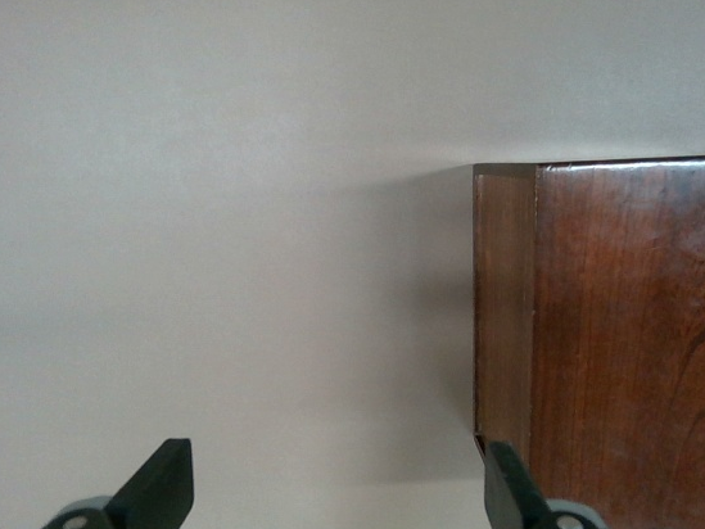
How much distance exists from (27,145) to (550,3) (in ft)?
1.975

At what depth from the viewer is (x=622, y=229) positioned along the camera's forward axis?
36.9 centimetres

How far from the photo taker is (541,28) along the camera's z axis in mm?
541

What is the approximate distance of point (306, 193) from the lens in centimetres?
58.1

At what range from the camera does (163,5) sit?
1.790ft

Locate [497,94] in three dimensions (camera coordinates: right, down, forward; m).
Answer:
(0.162, -0.190, 0.555)

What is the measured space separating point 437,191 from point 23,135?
473mm

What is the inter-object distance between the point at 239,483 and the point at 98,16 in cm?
58.1

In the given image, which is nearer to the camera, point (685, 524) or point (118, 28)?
point (685, 524)

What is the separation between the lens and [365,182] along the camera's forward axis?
57.7 centimetres

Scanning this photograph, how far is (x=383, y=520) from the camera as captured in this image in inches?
26.05

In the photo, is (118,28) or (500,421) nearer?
(500,421)

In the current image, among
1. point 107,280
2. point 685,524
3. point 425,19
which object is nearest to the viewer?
point 685,524

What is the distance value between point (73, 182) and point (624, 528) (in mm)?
669

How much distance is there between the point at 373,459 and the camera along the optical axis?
0.644 meters

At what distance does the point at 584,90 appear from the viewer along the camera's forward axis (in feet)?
1.809

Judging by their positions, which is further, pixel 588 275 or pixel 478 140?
pixel 478 140

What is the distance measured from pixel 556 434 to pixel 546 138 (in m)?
0.332

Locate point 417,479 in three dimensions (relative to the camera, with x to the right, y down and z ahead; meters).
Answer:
(0.087, 0.286, 0.649)

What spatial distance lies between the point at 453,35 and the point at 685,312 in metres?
0.364

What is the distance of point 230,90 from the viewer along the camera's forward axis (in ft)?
1.841

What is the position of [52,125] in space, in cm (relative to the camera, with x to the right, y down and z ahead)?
(-33.7, -15.6, 57.2)

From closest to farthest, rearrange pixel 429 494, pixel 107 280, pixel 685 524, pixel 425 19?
1. pixel 685 524
2. pixel 425 19
3. pixel 107 280
4. pixel 429 494
